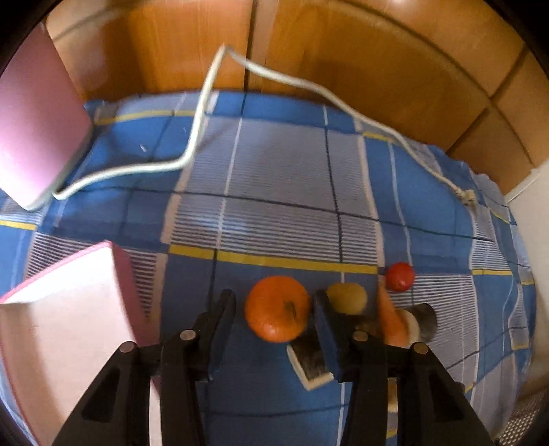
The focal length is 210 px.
How far is the orange at (277, 309) away from the spot at (368, 340), in millimetres?
Answer: 50 millimeters
How far is the spot at (213, 94) away from the yellowish fruit at (347, 297), in millimetres?
Answer: 264 millimeters
How far is the spot at (218, 398) away from the red tomato at (399, 276), in millimetres?
Answer: 161 millimeters
How far is the spot at (207, 236) away from the spot at (223, 97), in millimetres?
Answer: 182 millimeters
How far is the spot at (287, 385) away from the spot at (315, 297), in millimetres?
Answer: 70 millimeters
If I'm looking through this camera, how far away is the orange at (277, 309), in millimetres?
Answer: 105 millimeters
